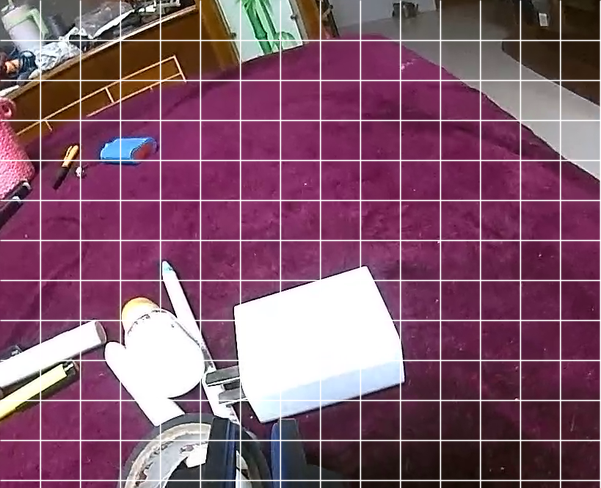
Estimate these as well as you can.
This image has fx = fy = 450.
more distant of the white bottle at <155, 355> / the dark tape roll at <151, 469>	white bottle
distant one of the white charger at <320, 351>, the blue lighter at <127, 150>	blue lighter
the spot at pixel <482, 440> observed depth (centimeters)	13.4
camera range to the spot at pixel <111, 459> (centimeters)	16.2
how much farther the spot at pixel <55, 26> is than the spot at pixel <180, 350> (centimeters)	94.6
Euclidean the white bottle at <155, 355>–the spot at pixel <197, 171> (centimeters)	22.7
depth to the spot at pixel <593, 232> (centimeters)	19.0
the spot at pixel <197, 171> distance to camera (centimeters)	37.0
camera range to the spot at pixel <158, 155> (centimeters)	43.1
